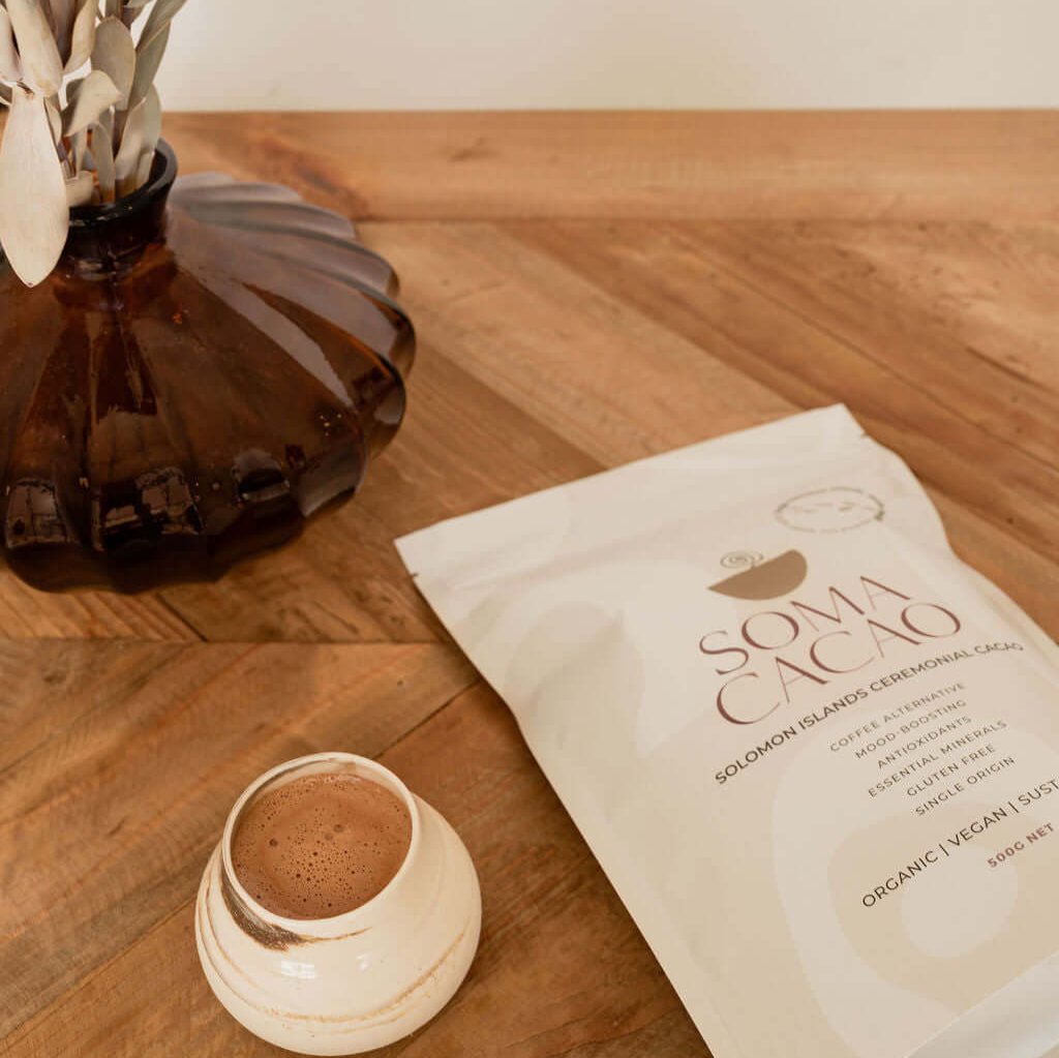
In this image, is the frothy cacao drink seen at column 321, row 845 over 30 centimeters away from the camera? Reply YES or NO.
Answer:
YES
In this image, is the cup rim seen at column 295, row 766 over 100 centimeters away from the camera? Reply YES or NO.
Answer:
NO
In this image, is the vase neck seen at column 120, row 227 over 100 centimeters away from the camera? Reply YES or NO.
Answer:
NO
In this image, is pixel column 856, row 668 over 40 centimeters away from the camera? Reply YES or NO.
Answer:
YES
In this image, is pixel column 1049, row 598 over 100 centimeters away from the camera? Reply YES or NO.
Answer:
NO
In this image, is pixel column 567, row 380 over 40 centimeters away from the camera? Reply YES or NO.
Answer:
YES
